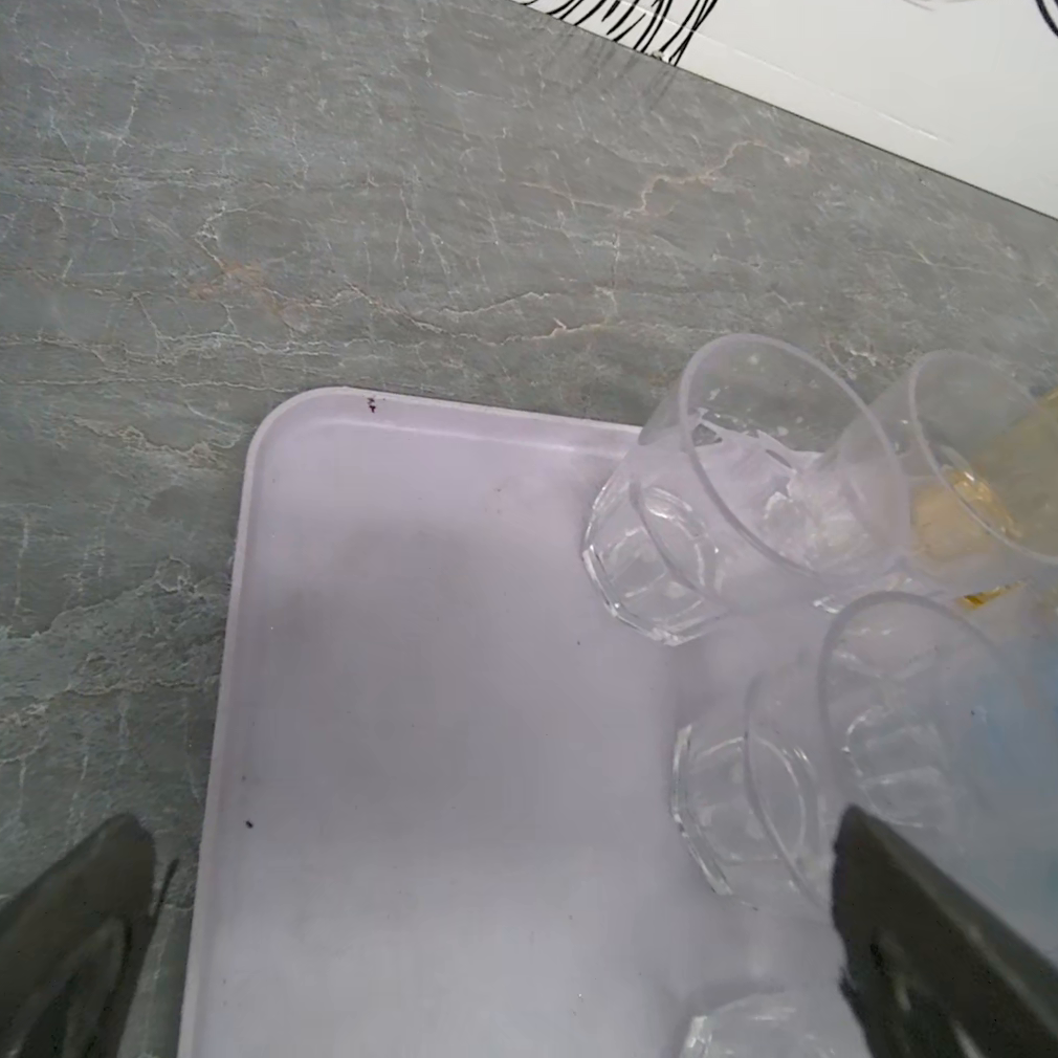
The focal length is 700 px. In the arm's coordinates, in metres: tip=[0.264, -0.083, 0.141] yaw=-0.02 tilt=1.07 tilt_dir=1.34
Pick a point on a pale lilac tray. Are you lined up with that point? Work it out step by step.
Pale lilac tray: pixel (421, 675)
Spot straight below the gripper: (326, 889)
Error right in the image ≈ 0.025 m
Error up in the image ≈ 0.059 m
Image right, in the arm's axes = (cos(yaw), sin(yaw)) = (cos(-0.02), sin(-0.02)) = (1.000, -0.020)
Image up, in the arm's axes = (-sin(yaw), cos(yaw)) = (0.020, 1.000)
Move = error right × image right + error up × image up = 0.025 × (1.000, -0.020) + 0.059 × (0.020, 1.000) = (0.026, 0.058) m
Target = tip + move = (0.264, -0.083) + (0.026, 0.058) = (0.290, -0.025) m
Length of the move = √(0.026² + 0.058²) = 0.064 m
Lined up (within 0.02 m)? 0.064 ≥ 0.02, so no
